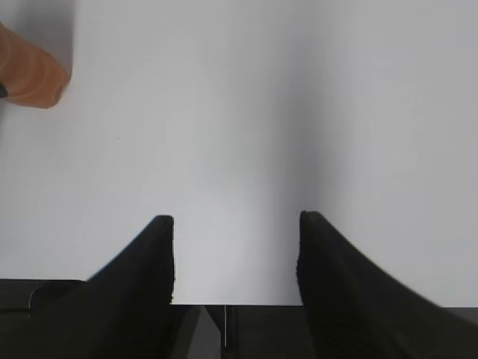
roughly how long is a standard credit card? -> a standard credit card is about 8.6 cm long.
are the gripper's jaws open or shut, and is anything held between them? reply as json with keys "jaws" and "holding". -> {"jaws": "open", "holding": null}
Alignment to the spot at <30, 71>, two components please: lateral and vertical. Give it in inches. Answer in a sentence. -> To face the spot at <30, 71> head-on, the hand should translate 6.9in left and 0.6in up.
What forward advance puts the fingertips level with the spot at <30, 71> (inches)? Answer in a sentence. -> Along where the gripper points, the separation between its tips and the spot at <30, 71> is 9.1in.
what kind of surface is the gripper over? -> it's over a plain, smooth, pale grey-white surface with a dark edge along the bottom.
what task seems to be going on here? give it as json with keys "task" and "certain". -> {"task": "possibly moving over the surface to reach for something, but nothing is being handled yet", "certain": false}
